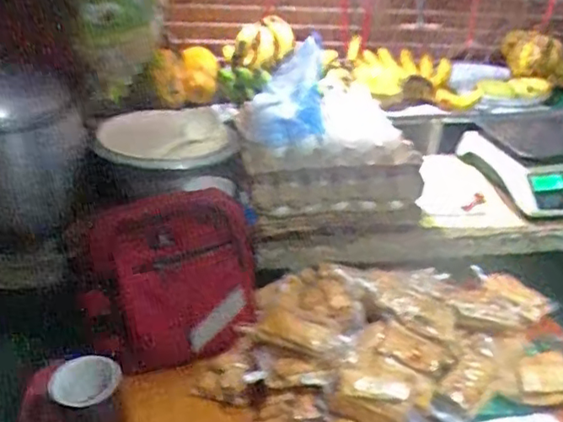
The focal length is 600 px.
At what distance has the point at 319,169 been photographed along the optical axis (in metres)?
0.938

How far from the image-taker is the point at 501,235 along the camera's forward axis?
103.2 cm

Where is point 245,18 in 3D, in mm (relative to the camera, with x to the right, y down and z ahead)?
(-72, -386, 1203)

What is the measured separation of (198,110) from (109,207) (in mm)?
378

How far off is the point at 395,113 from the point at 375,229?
30.4cm

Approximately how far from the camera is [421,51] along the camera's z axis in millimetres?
1245

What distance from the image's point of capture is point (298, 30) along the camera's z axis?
119.2cm

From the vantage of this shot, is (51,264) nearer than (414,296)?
No

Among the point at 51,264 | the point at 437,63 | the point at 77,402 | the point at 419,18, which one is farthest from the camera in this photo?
the point at 437,63

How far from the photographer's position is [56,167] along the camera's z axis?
0.889 m

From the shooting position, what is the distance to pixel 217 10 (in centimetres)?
112.8

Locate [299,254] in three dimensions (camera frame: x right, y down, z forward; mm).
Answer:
(30, 72, 986)

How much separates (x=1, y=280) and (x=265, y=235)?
421 mm

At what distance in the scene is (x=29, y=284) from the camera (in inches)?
36.67

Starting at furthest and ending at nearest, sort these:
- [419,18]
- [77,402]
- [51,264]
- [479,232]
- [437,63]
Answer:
[437,63], [419,18], [479,232], [51,264], [77,402]

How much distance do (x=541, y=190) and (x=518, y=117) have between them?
250 millimetres

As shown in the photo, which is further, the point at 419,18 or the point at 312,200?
the point at 419,18

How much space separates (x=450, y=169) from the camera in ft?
3.774

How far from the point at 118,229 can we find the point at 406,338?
1.437ft

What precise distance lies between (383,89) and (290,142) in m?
0.279

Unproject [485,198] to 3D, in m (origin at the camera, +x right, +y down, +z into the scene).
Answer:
(0.375, -0.022, 1.102)

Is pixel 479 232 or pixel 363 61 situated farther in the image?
pixel 363 61

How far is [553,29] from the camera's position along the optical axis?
4.242 ft
